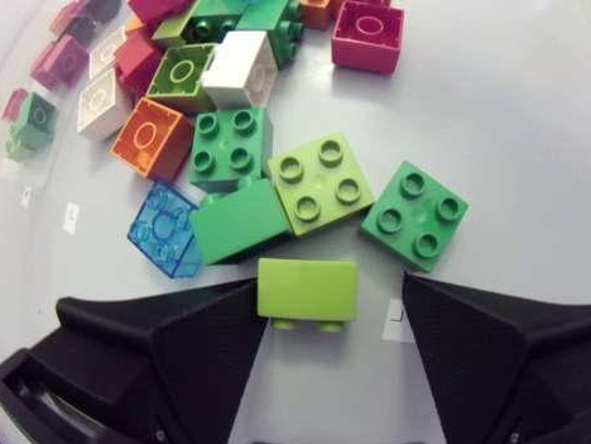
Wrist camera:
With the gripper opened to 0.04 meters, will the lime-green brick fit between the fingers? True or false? true
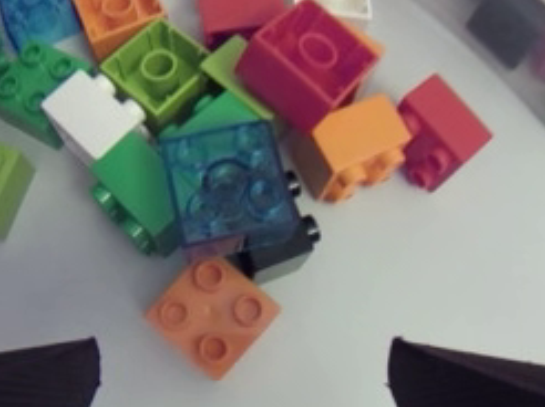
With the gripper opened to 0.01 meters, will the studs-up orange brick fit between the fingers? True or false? false
